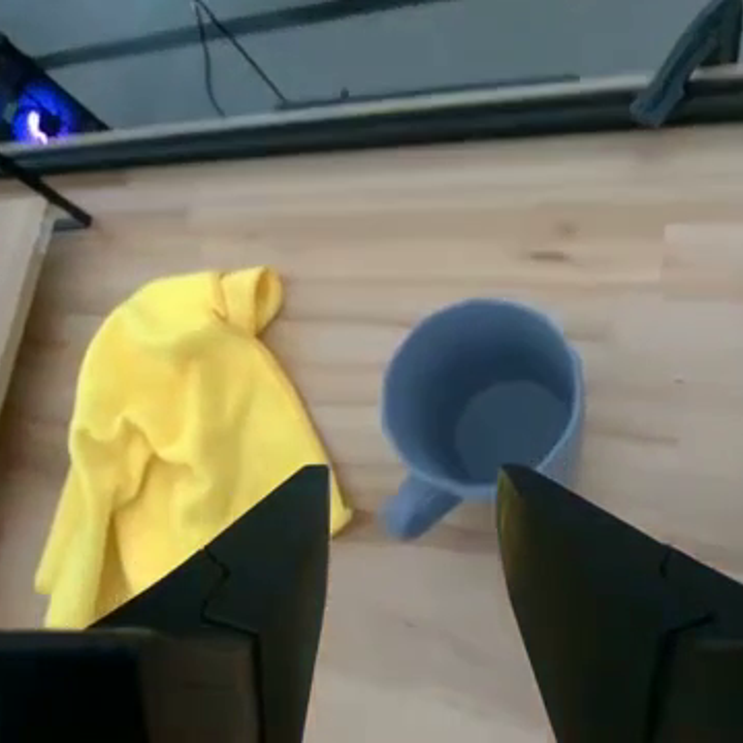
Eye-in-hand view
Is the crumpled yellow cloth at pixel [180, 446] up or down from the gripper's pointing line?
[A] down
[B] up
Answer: A
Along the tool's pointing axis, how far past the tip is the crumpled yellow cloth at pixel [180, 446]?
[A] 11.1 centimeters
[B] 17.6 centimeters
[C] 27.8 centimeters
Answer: C
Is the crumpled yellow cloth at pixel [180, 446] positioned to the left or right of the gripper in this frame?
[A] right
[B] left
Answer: B
